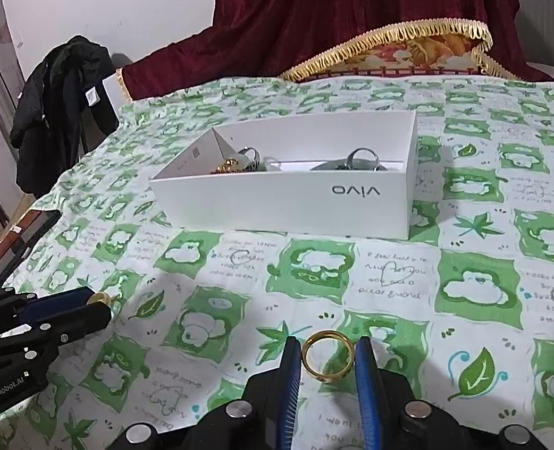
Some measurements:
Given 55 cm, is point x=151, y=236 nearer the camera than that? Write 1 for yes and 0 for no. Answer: 1
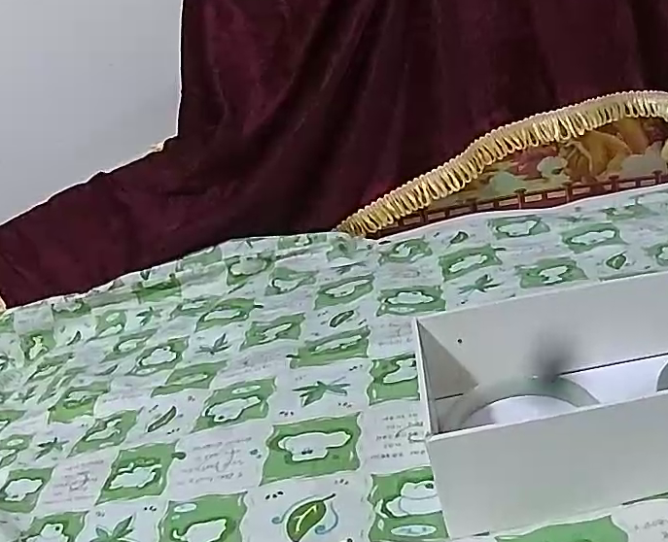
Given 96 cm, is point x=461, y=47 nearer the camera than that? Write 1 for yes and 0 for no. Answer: 1
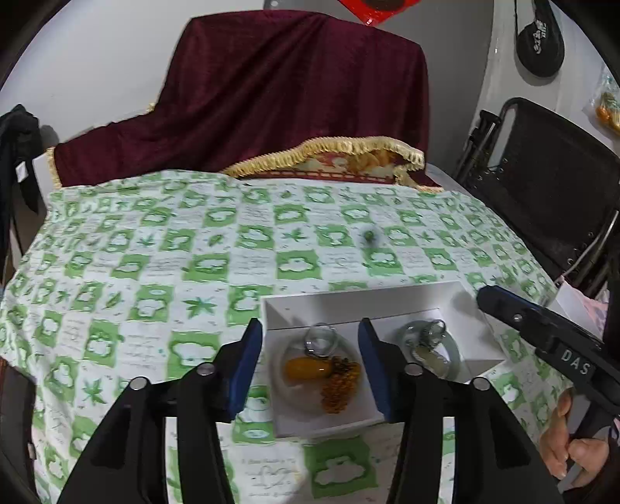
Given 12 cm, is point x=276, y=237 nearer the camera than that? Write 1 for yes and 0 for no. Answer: 0
